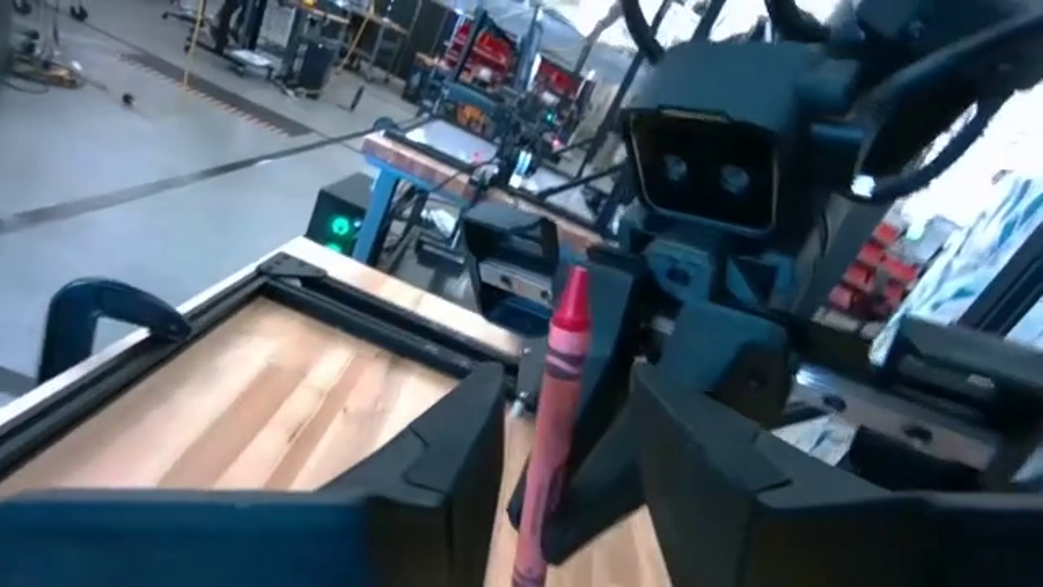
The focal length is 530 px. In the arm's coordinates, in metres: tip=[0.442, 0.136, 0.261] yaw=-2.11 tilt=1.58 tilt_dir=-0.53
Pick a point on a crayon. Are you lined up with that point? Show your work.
Crayon: at (563, 369)
Going straight down, the gripper lands at: (572, 392)
Gap right in the image ≈ -0.003 m
Gap up in the image ≈ 0.004 m
Image right, in the arm's axes = (cos(yaw), sin(yaw)) = (cos(-2.11), sin(-2.11)) = (-0.513, -0.858)
Image up, in the arm's axes = (-sin(yaw), cos(yaw)) = (0.858, -0.513)
Move = gap right * image right + gap up * image up = -0.003 * (-0.513, -0.858) + 0.004 * (0.858, -0.513) = (0.005, 0.001) m
Target = tip + move = (0.442, 0.136) + (0.005, 0.001) = (0.447, 0.137) m
Length of the move = sqrt(0.005^2 + 0.001^2) = 0.005 m
Lined up (within 0.02 m)? 0.005 < 0.02, so yes
